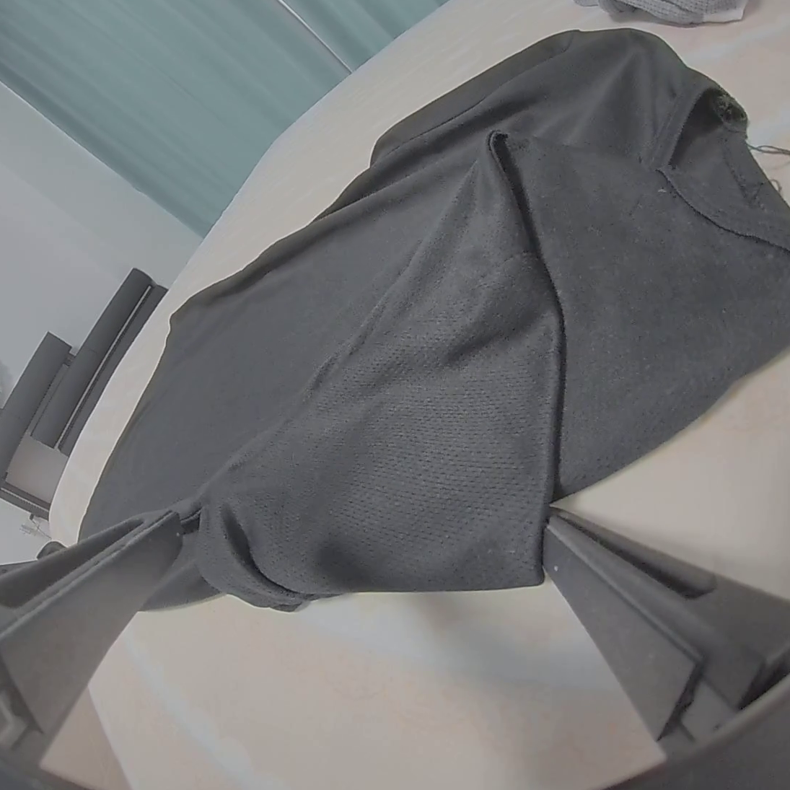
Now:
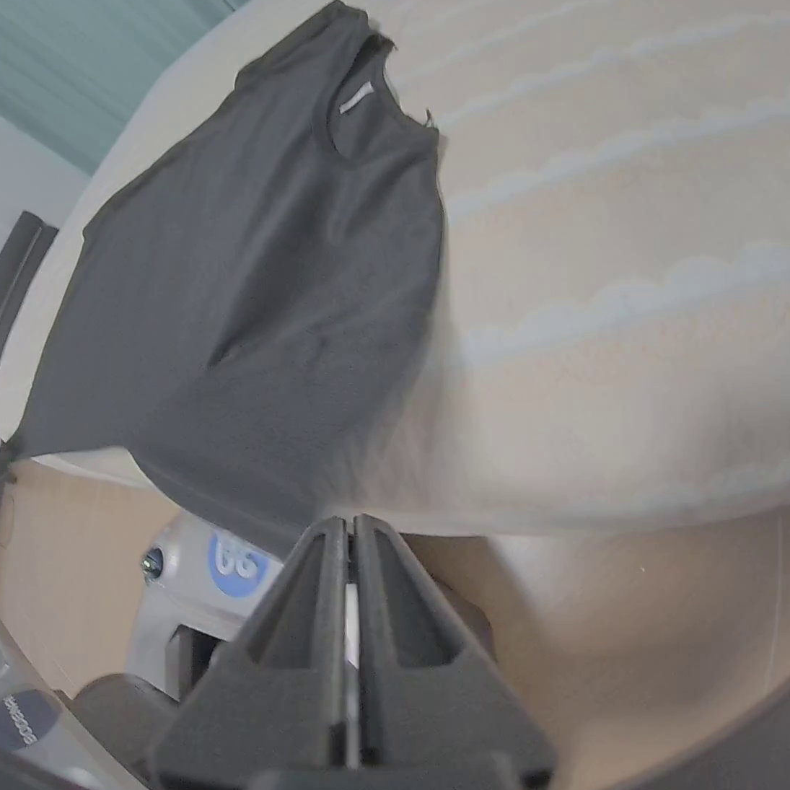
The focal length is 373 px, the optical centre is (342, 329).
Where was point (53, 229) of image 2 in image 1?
[161, 289]
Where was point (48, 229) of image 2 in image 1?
[157, 289]
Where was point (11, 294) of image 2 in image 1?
[113, 349]
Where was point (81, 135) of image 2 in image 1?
[195, 197]
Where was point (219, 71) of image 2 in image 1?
[341, 143]
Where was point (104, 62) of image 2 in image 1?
[218, 125]
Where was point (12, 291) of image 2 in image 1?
[114, 346]
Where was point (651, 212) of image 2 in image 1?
out of view
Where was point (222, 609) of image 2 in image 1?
out of view
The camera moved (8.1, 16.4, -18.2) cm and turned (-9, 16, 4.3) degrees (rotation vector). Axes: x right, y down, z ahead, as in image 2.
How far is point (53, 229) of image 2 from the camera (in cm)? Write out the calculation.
Same point in image 1: (161, 289)
Lens distortion: too large to triangulate
Depth ≈ 198.7 cm
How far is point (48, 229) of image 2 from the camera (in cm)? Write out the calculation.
Same point in image 1: (157, 289)
Lens distortion: too large to triangulate
Depth ≈ 196.0 cm
